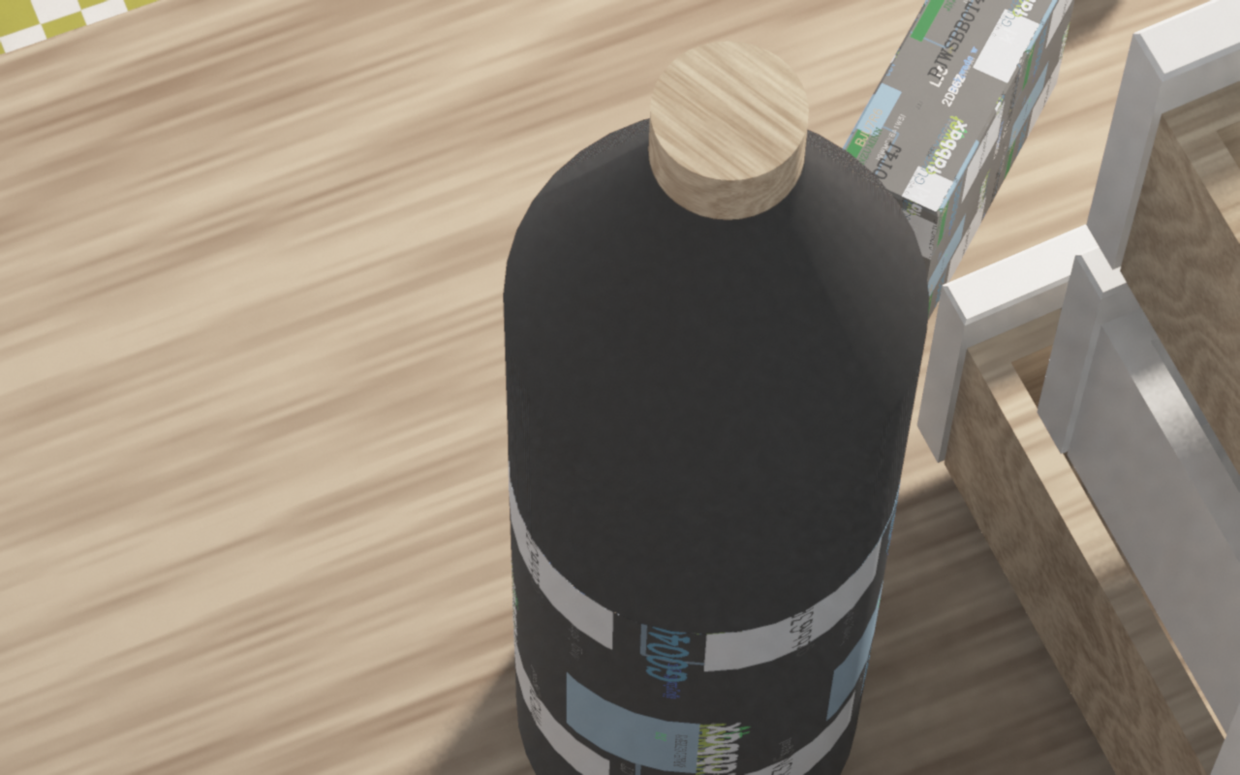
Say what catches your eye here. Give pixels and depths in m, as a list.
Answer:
- box (959, 115): 1.052 m

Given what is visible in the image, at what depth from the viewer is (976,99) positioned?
1054mm

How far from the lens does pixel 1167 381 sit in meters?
0.905

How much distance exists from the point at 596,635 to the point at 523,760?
13.8cm

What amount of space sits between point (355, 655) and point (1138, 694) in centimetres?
20.6

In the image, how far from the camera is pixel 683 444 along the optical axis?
2.712 feet

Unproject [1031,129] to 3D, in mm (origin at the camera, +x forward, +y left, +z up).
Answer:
(1132, -113, 71)

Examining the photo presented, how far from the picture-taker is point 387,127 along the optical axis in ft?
3.716

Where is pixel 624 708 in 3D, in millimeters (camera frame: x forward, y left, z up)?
(955, -1, -74)

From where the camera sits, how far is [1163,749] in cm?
99.5

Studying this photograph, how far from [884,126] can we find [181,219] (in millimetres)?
200

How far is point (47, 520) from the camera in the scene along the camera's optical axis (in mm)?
1082

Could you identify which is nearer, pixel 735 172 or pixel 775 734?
pixel 735 172

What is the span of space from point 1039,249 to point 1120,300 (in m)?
0.109

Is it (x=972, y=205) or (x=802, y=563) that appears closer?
(x=802, y=563)

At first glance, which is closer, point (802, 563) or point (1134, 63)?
point (1134, 63)

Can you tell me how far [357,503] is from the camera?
1.085 metres

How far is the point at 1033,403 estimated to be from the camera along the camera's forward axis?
1.010 meters
